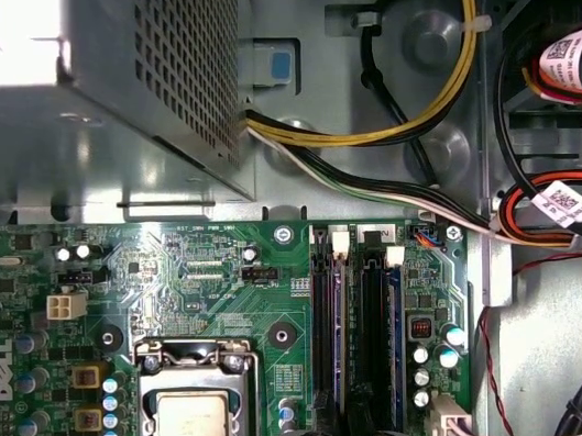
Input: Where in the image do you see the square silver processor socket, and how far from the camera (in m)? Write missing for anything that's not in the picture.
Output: column 194, row 420, 0.179 metres
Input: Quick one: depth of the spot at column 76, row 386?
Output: 0.180 metres
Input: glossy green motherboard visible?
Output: yes
